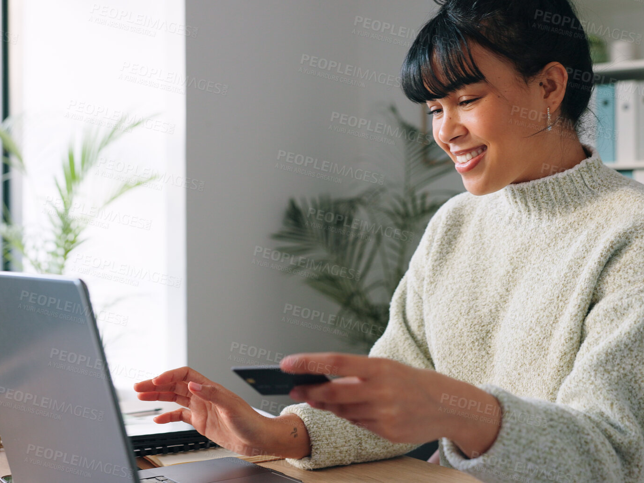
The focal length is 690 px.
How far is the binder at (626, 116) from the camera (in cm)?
264.3
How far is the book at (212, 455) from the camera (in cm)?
103.8
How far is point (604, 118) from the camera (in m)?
2.674
